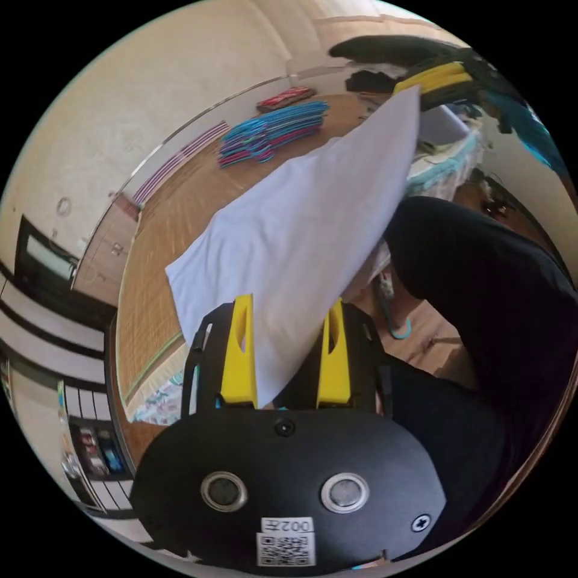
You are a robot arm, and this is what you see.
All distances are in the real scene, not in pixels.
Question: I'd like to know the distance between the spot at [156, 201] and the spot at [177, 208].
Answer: 84.3 centimetres

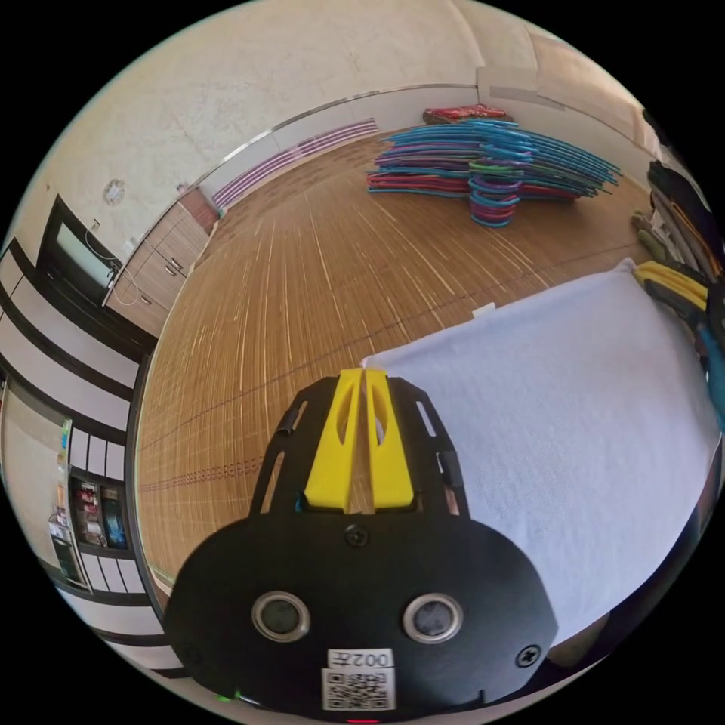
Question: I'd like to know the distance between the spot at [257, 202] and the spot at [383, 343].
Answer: 129.9 centimetres

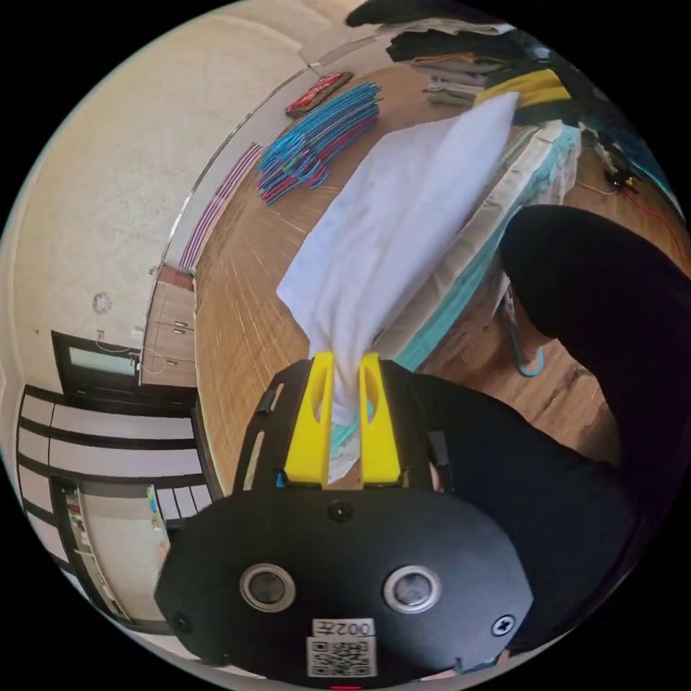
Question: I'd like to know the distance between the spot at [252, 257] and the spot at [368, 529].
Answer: 76.5 centimetres

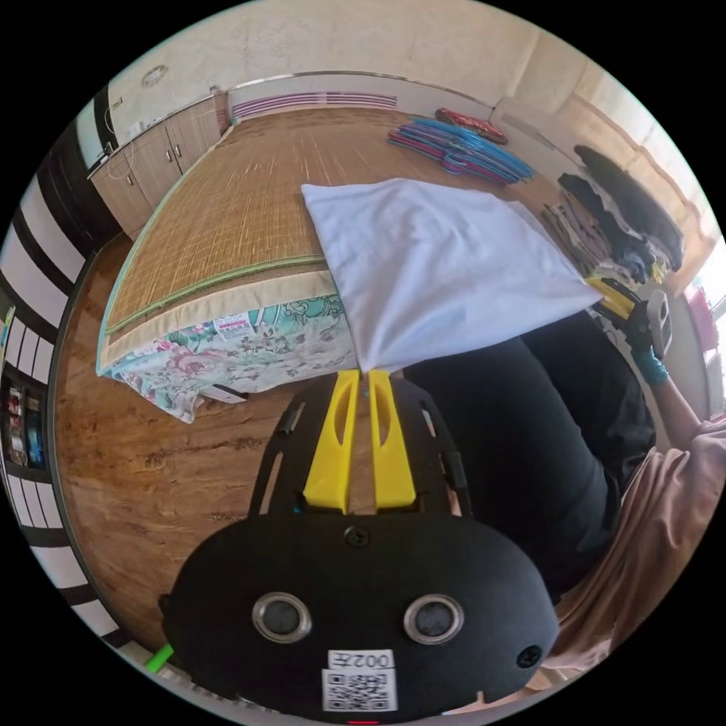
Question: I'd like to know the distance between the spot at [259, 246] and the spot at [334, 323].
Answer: 18.5 centimetres

